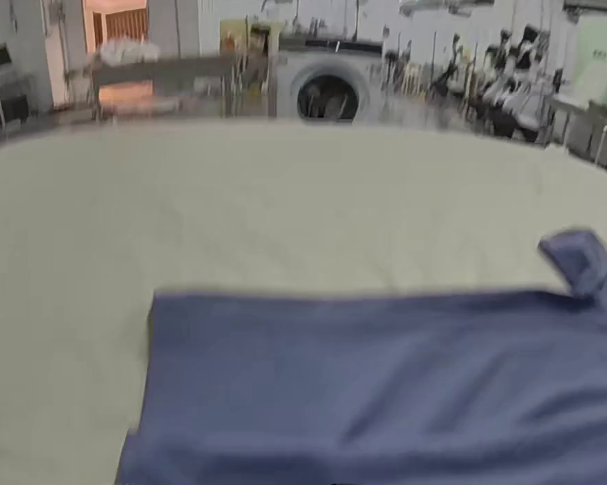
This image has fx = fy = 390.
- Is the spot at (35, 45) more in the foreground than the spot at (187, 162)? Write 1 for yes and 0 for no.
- 0
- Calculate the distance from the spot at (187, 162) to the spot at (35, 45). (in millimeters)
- 6416 millimeters
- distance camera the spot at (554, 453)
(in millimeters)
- Maybe 219 millimeters.
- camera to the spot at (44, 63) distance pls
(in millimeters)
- The camera is 4940 millimeters from the spot at (44, 63).
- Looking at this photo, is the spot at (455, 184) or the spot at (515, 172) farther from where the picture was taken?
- The spot at (515, 172) is more distant.
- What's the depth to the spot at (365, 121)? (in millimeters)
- 2224 millimeters, roughly.
